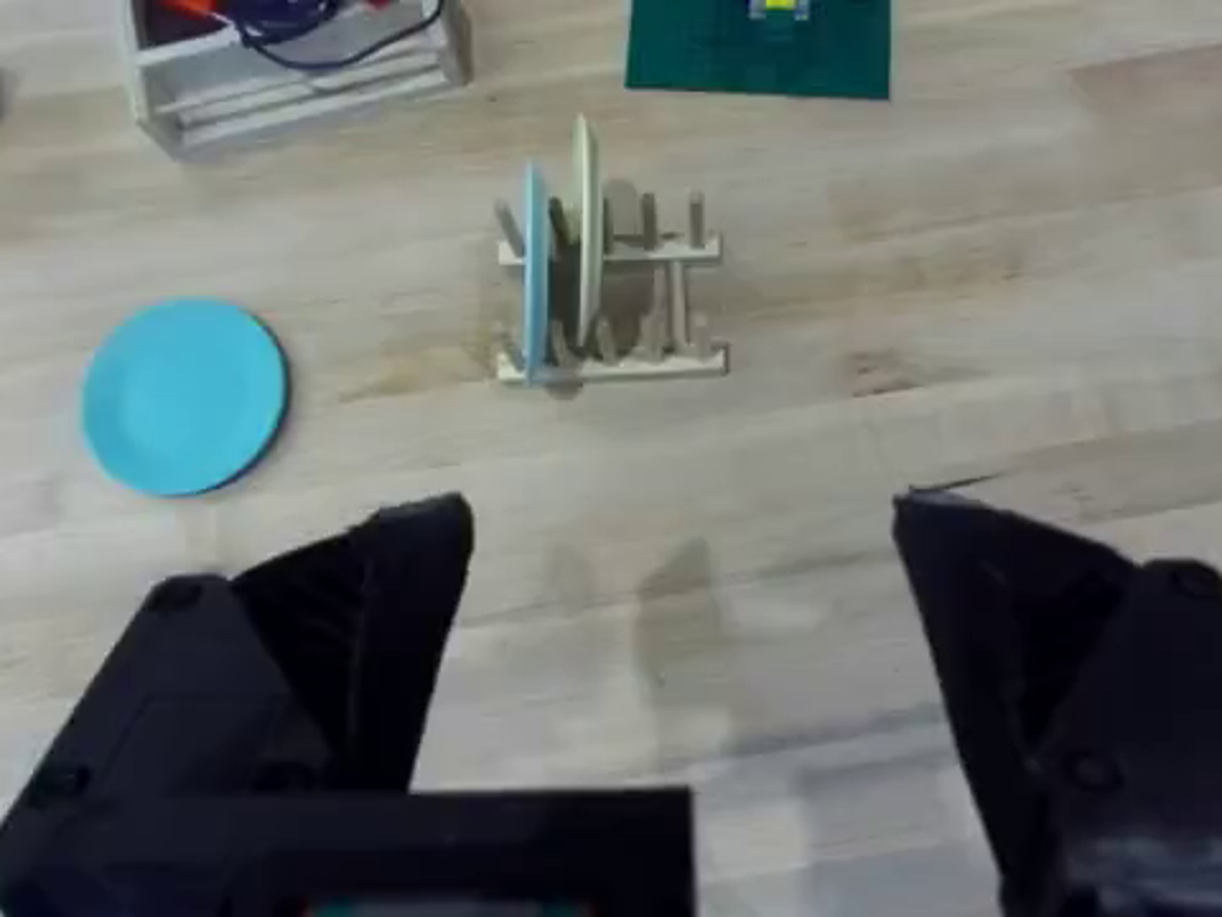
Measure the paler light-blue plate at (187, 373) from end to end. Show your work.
Actual size ≈ 11.7 cm
Opposite edges: (82, 397), (286, 397)
Apparent size = 286 − 82 = 204 px
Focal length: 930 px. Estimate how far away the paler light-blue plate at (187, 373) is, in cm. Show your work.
Depth = focal length × actual size / apparent size = 930 × 11.7 / 204 = 53.3 cm
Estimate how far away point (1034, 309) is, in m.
0.532
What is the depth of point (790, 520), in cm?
50.9
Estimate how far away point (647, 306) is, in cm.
53.7
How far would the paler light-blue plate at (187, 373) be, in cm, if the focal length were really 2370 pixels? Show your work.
Depth = focal length × actual size / apparent size = 2370 × 11.7 / 204 = 135.9 cm
